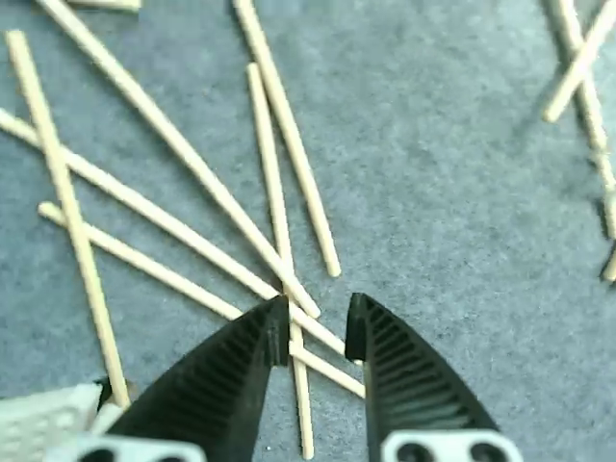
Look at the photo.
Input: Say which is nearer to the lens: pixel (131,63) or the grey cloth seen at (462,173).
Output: pixel (131,63)
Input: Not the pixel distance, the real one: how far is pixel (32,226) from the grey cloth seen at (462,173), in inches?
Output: approx. 7.1 in
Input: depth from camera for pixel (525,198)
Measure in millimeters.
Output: approx. 201 mm
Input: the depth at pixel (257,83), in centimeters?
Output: approx. 16.9 cm
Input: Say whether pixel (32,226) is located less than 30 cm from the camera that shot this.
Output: yep
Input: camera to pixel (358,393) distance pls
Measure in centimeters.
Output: approx. 21.3 cm
